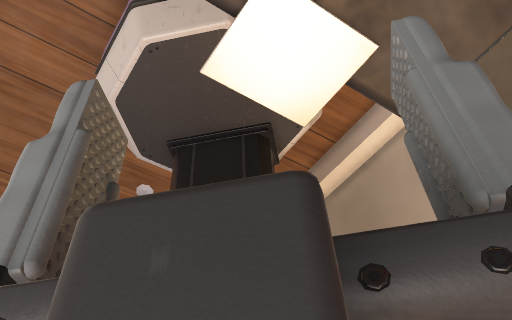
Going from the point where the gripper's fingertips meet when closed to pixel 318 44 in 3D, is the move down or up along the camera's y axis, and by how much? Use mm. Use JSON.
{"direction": "up", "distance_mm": 58}

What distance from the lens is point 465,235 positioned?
0.230ft

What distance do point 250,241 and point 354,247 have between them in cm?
2.8

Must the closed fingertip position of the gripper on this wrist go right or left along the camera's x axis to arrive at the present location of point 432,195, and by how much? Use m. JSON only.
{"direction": "right", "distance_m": 0.048}

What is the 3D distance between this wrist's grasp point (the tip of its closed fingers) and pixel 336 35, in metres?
0.19

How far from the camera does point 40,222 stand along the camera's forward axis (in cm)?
10.6

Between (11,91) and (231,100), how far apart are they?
66.6 centimetres

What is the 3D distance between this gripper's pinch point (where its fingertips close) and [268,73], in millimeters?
194

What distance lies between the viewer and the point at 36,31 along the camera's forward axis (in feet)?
3.76

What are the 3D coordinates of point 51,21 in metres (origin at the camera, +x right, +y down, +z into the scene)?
(-0.500, -0.339, 1.130)

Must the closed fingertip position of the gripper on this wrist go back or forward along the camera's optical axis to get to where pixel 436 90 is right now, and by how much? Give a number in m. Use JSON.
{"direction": "back", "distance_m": 0.043}

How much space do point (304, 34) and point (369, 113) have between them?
1066 millimetres

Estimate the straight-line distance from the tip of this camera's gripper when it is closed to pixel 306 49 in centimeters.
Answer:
19.0

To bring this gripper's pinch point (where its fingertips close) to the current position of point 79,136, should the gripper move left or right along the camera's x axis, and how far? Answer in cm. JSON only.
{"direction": "left", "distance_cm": 4.7}

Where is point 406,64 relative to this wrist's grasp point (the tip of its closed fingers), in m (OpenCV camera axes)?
(0.046, -0.002, -0.024)

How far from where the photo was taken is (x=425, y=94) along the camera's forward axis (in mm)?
113

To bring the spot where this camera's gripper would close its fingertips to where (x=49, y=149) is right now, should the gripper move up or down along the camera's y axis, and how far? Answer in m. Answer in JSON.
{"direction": "down", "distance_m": 0.022}

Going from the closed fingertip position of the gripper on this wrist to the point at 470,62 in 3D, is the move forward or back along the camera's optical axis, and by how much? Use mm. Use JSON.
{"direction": "back", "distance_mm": 39}

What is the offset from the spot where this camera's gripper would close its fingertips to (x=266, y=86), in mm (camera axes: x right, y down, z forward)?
(11, -31, 197)

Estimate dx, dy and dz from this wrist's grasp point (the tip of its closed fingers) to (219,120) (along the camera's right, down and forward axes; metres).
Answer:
(-0.080, -0.064, 0.889)
